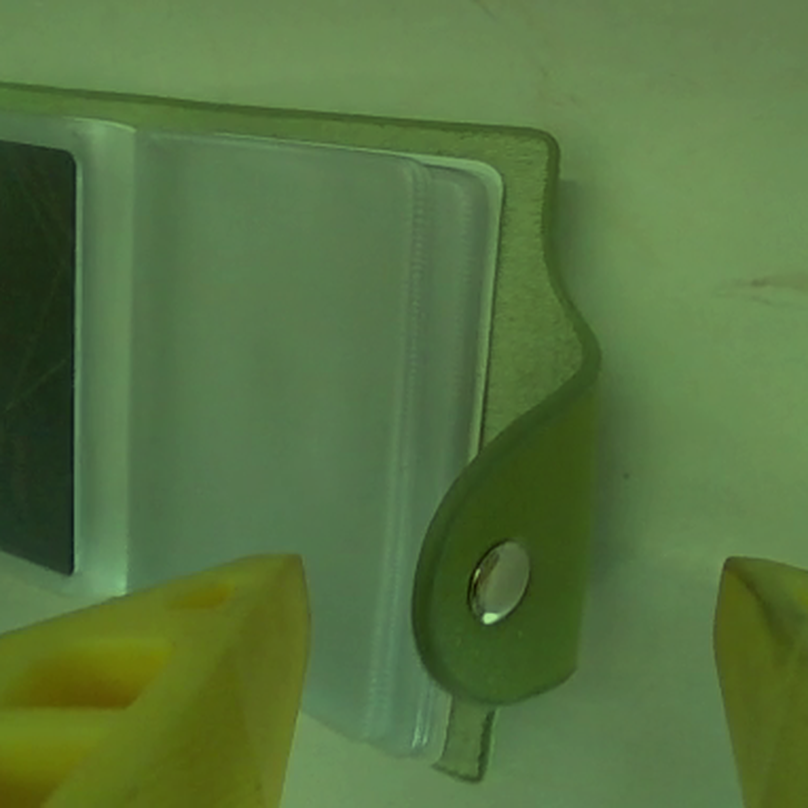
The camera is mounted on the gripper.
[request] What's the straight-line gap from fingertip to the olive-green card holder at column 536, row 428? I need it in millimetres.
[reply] 26
